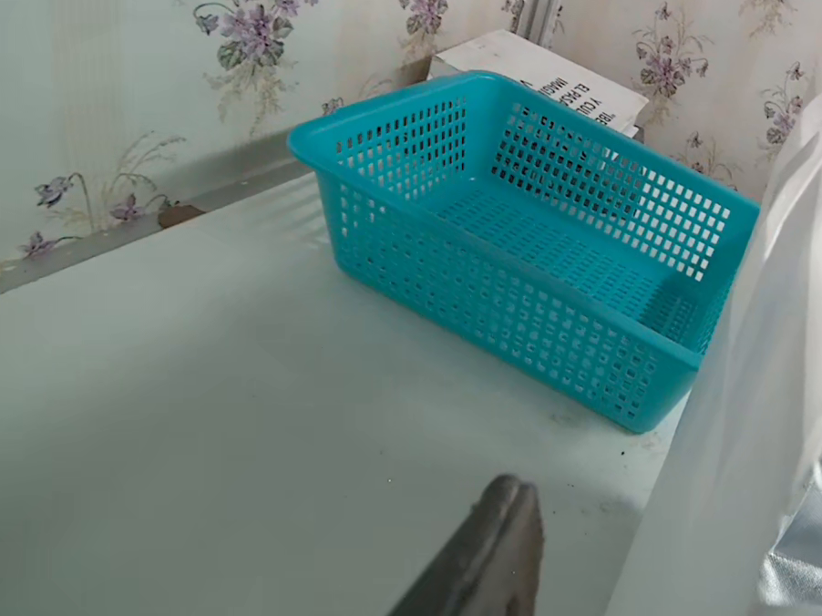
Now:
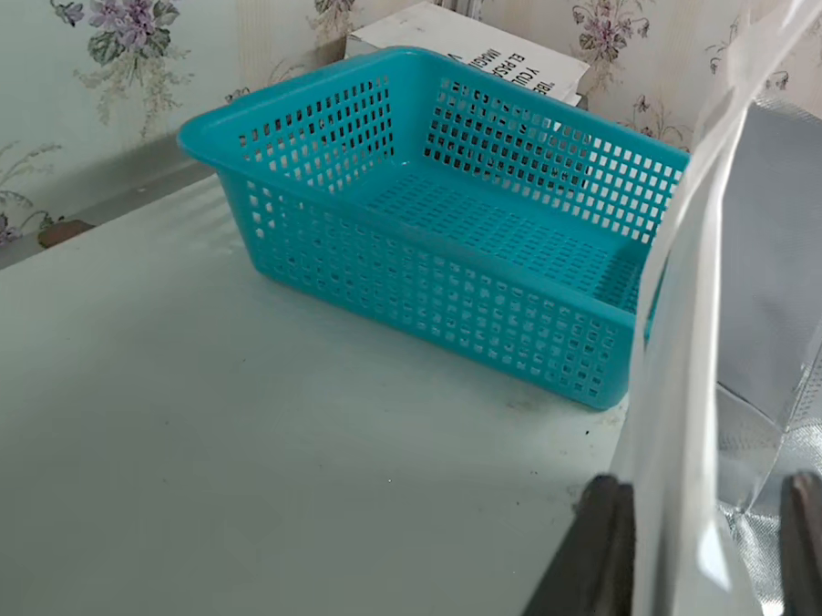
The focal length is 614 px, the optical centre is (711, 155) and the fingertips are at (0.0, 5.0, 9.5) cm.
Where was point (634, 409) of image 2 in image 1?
[686, 437]
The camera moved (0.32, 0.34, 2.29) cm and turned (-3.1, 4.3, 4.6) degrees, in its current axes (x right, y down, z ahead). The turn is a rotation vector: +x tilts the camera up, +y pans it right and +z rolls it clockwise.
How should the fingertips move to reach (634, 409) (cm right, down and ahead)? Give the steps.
Same point in image 1: (686, 437)
Lens distortion: small, but non-square pixels can throw off triangulation
Estimated depth ≈ 13.5 cm
Right of the camera ≈ -1.7 cm
Down from the camera ≈ 5.2 cm
From the fingertips = (right, down, depth) - fingertips = (-1.7, 5.2, 13.5) - (0.0, 5.0, 9.5) = (-1.7, 0.2, 4.0) cm
If I closed now, would that point be between the fingertips? no
